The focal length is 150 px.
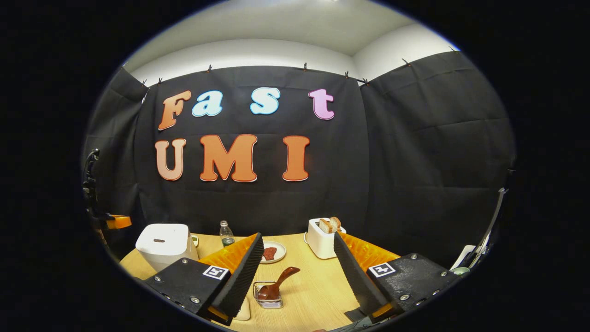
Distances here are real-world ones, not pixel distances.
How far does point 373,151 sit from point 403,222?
0.58m

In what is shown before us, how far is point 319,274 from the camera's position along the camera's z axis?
1.376 ft

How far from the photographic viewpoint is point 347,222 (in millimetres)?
978

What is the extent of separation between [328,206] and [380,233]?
0.43 meters

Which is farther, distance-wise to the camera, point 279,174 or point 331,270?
point 279,174

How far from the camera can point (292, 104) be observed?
885 mm

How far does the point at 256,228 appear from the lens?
851mm

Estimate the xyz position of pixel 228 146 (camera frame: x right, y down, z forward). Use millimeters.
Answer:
(-409, -152, 796)

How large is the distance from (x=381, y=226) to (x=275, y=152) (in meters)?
0.87

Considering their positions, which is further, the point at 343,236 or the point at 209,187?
the point at 209,187

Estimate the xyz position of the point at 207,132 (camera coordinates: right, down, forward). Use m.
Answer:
(-0.556, -0.259, 0.759)

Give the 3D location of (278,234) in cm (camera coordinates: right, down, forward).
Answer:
(-12.5, 49.0, 88.3)

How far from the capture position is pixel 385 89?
79.8 cm

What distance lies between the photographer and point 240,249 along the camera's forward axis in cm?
10.5

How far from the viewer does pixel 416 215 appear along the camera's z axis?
572 millimetres

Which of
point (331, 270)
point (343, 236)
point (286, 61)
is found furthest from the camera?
point (286, 61)

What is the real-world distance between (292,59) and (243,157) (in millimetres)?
1117

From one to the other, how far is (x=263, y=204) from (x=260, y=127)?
527 mm

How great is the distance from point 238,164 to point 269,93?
55.7cm

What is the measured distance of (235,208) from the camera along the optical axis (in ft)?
2.69

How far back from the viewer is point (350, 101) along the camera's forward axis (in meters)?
0.98

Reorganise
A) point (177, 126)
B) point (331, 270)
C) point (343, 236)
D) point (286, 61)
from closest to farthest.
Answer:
point (343, 236)
point (331, 270)
point (177, 126)
point (286, 61)
